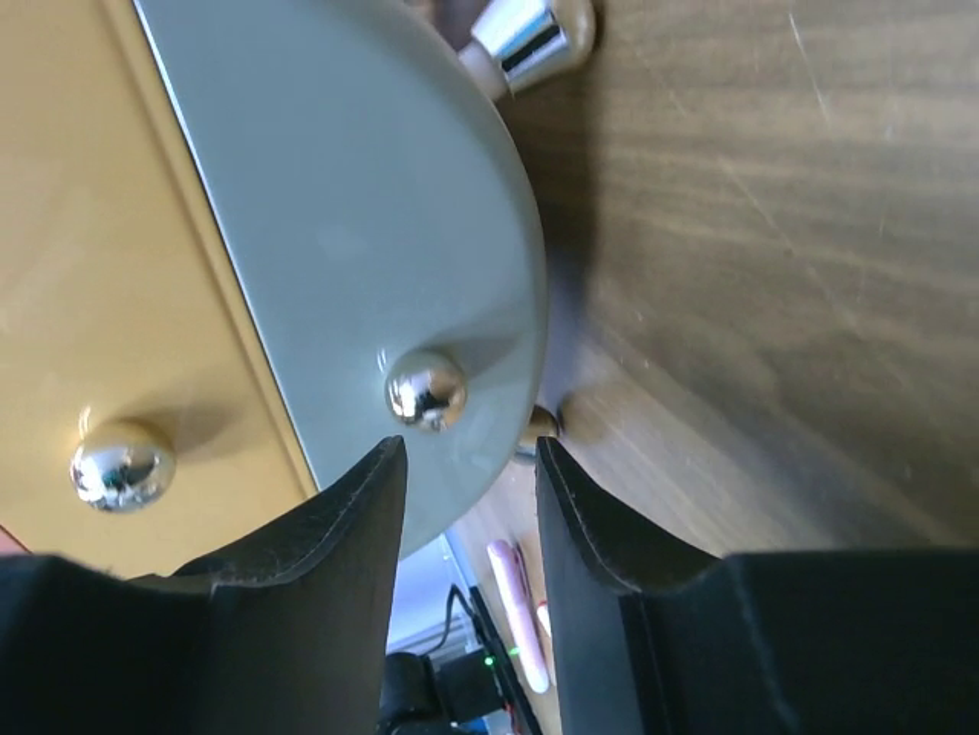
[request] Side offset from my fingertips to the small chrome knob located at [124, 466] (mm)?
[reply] To be in line with the small chrome knob located at [124, 466], the fingertips should slide 82 mm left.
